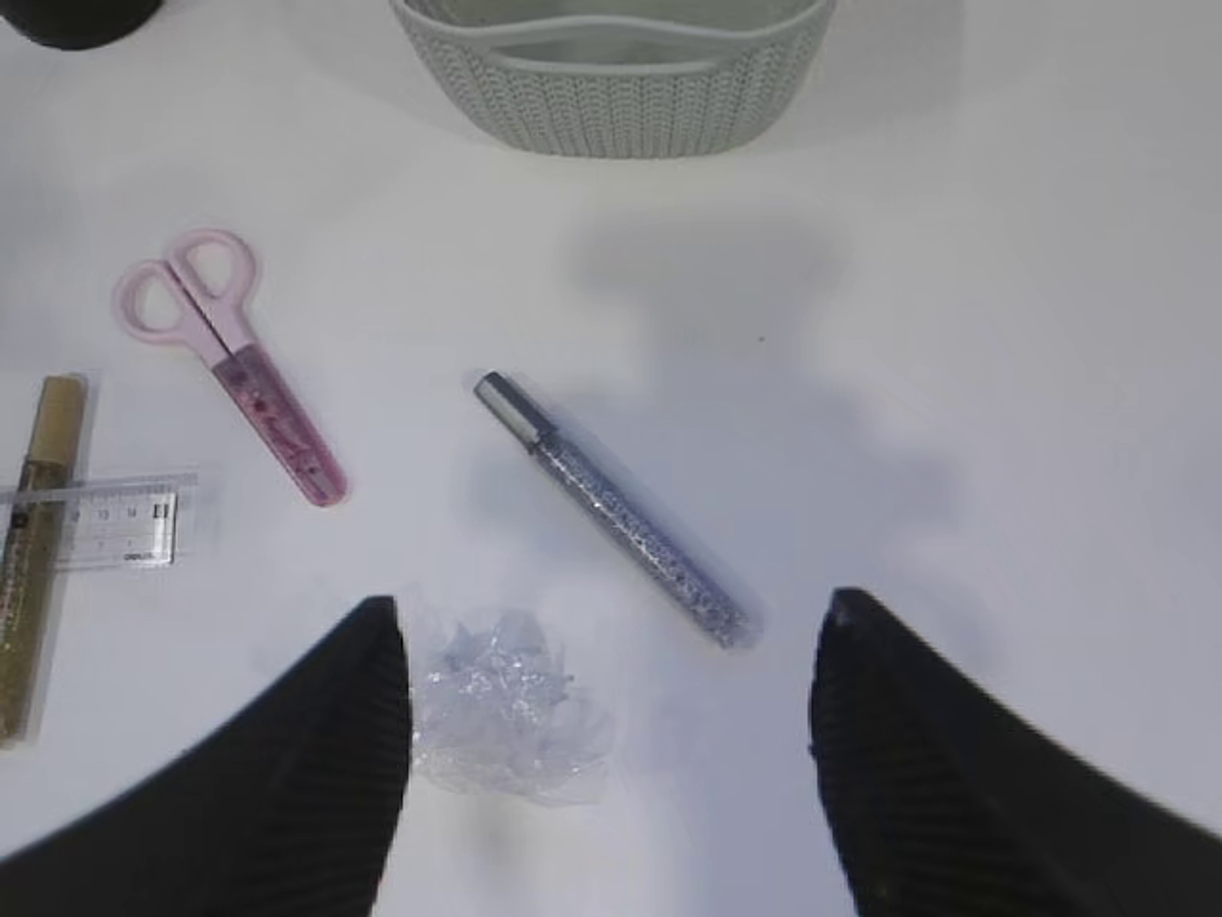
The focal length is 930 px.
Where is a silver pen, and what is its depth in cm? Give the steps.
Position in the image: (611, 505)
Edge pixels: (481, 378), (745, 643)
Apparent size = sqrt((745 - 481)^2 + (643 - 378)^2) = 374 px
Real size ≈ 13.1 cm
Distance from the camera = focal length * real size / apparent size = 930 * 13.1 / 374 = 32.6 cm
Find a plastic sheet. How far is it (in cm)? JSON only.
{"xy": [508, 705], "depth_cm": 32.0}
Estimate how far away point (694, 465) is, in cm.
33.8
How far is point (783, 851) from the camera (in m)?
0.304
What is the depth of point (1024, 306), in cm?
34.7
